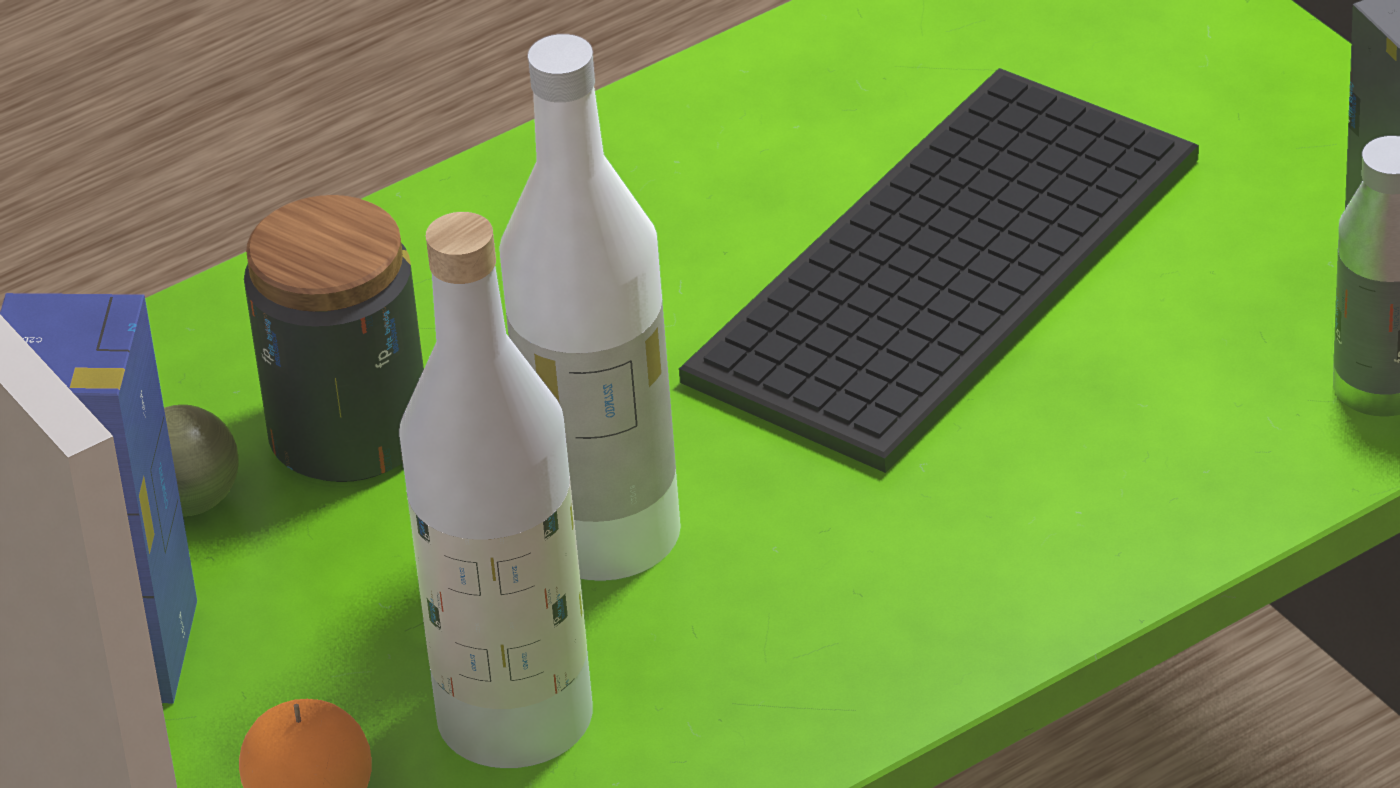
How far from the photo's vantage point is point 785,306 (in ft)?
8.405

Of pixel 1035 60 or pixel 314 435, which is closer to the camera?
pixel 314 435

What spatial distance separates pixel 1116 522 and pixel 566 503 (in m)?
0.327

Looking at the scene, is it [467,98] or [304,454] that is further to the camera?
[467,98]

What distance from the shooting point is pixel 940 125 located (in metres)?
2.673

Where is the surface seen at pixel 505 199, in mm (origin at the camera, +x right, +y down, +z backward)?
(-106, -106, -2668)

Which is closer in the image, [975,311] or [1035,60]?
[975,311]

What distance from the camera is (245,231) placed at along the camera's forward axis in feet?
12.132

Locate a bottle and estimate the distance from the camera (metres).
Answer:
(593, 321), 2.325 metres

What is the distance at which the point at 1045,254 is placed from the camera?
101.58 inches

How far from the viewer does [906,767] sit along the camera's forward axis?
2.333 meters

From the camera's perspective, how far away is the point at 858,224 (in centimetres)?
260.9

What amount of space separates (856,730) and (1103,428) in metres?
0.248

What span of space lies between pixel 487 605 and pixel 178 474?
9.87 inches

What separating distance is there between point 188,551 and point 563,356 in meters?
0.225

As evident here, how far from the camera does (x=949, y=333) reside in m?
2.537

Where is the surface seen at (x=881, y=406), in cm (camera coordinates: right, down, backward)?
(9.3, 0.6, -249.9)

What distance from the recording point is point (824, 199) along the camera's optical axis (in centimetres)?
265.2
